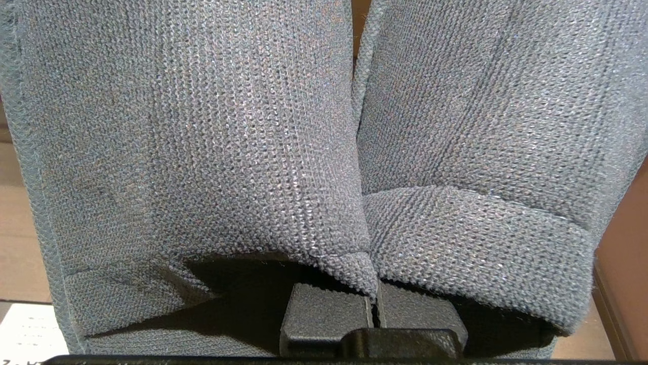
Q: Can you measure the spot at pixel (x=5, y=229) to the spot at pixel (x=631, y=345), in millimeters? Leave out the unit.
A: 1361
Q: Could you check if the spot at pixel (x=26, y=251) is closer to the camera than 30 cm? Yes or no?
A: no
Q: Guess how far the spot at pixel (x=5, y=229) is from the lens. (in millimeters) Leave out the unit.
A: 716
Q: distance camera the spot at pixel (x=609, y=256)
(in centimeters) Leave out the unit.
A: 73.5
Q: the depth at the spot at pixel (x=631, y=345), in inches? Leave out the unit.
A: 26.1
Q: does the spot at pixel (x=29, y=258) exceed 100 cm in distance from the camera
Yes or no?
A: no
